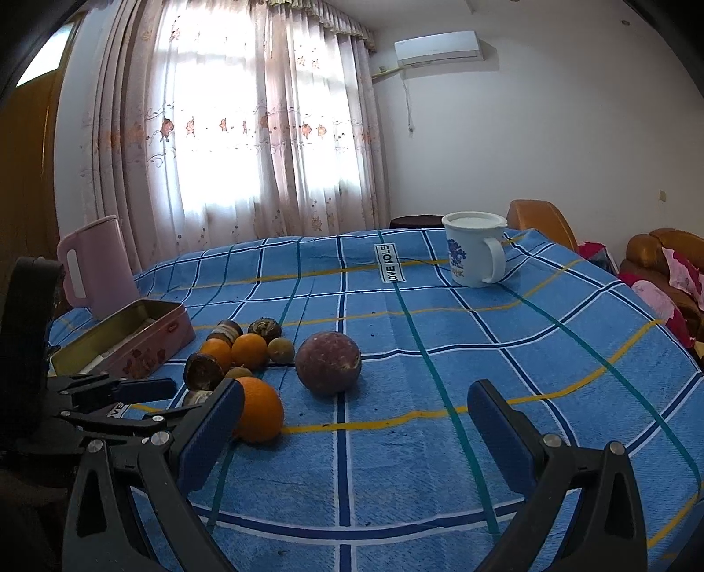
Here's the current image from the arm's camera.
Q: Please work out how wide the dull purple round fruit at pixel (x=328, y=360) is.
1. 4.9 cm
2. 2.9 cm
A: 1.
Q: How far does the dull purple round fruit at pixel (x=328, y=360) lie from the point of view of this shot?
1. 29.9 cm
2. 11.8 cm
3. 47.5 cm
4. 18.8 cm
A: 4.
